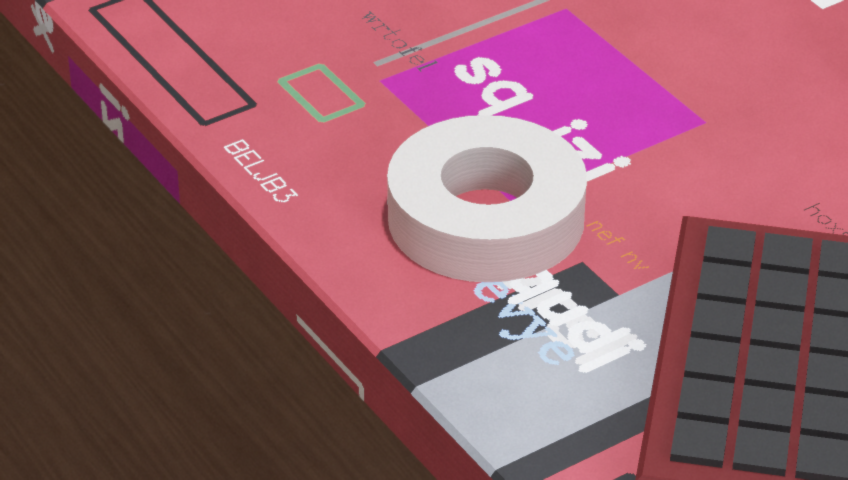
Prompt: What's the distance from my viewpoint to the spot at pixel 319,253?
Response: Roughly 88.2cm

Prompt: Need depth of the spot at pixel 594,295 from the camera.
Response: Roughly 86.5cm

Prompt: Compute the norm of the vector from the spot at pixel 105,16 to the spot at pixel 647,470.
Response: Roughly 32.2cm

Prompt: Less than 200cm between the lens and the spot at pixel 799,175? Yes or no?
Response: Yes

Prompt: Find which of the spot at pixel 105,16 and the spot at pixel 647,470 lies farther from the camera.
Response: The spot at pixel 105,16

